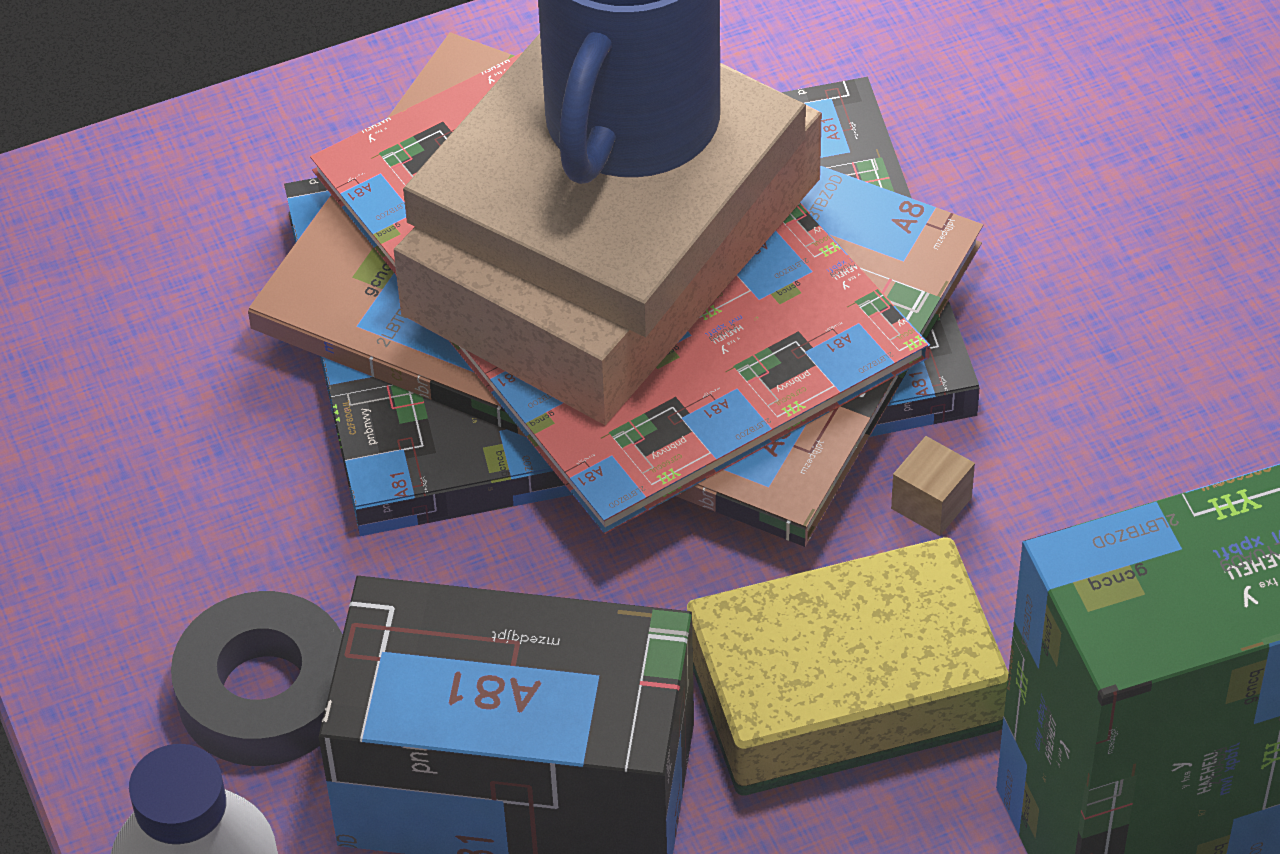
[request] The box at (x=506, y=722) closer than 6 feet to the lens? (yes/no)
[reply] yes
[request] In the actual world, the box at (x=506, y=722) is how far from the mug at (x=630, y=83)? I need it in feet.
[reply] I get 0.8 feet.
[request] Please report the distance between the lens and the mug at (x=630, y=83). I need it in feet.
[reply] About 4.4 feet.
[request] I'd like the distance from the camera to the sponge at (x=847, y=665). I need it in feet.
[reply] It's roughly 4.3 feet from the lens.
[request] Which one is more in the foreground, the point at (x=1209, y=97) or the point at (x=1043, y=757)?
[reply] The point at (x=1043, y=757) is closer to the camera.
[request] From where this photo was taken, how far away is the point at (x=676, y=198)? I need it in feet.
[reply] 4.5 feet, roughly.
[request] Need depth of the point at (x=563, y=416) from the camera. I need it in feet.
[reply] It's 4.6 feet away.
